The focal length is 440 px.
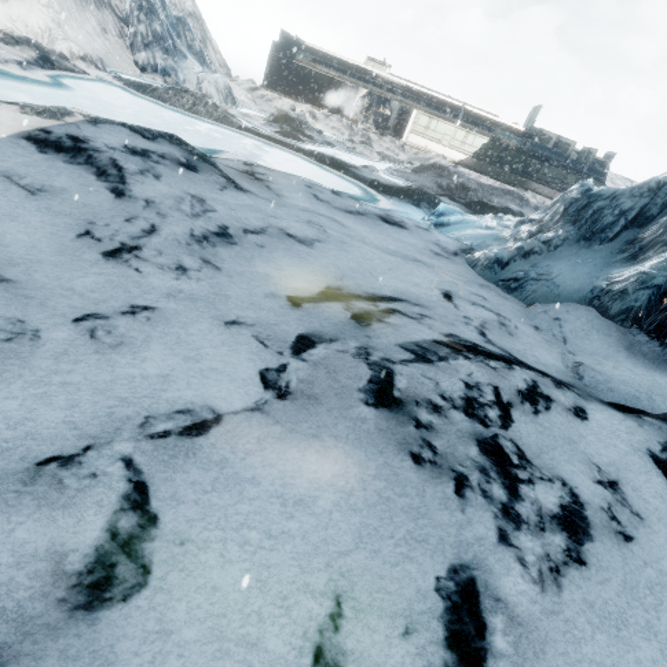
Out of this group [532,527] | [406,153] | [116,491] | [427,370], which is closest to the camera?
[116,491]

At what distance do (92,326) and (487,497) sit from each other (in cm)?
434

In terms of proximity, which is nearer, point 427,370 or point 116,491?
point 116,491

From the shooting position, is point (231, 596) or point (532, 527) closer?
point (231, 596)

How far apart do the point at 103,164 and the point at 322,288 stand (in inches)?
204

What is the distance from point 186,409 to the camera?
3963 mm

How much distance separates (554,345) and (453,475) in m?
6.34

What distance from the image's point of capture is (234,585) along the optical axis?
280cm

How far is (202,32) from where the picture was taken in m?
36.1

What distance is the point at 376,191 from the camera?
20306 millimetres

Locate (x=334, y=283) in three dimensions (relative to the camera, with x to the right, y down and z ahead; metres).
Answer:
(0.00, -0.91, 8.41)

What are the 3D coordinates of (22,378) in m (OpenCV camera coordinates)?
(-2.65, 0.39, 3.59)

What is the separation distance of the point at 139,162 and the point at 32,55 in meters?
14.3

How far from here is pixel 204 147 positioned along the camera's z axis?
16.6 metres

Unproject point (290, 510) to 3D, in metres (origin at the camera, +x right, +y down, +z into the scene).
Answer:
(-0.35, 1.45, 3.48)

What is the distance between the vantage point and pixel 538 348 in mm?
9062

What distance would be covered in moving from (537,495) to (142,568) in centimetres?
368

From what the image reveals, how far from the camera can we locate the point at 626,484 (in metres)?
5.27

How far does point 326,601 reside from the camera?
9.56 feet

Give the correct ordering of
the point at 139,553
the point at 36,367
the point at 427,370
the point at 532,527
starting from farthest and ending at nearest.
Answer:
the point at 427,370 > the point at 532,527 > the point at 36,367 > the point at 139,553

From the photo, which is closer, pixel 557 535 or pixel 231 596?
pixel 231 596

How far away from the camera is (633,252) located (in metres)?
11.8

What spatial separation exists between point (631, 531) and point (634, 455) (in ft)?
5.29
